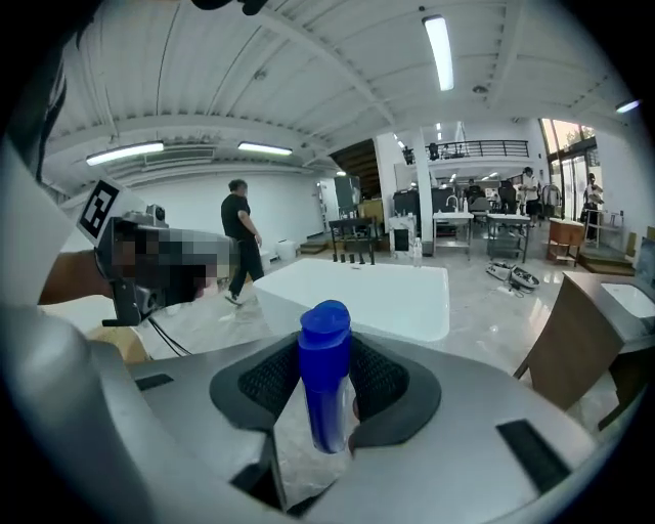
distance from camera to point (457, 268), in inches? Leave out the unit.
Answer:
79.0
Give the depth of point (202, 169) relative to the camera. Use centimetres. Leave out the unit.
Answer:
228.5
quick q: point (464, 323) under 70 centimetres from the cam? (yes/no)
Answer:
no
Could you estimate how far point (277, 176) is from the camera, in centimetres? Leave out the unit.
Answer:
410.4
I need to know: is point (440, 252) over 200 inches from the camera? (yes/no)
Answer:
no
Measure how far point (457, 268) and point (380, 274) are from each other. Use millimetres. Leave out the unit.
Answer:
1865
